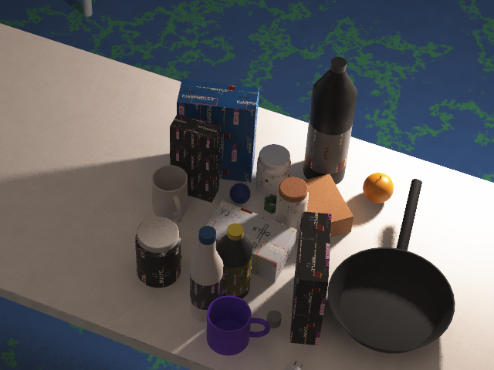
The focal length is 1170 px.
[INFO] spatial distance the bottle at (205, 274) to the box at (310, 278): 0.19 metres
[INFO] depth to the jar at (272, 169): 2.34 metres
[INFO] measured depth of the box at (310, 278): 2.02 metres
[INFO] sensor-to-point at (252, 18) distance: 3.74 metres
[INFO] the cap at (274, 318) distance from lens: 2.18 metres
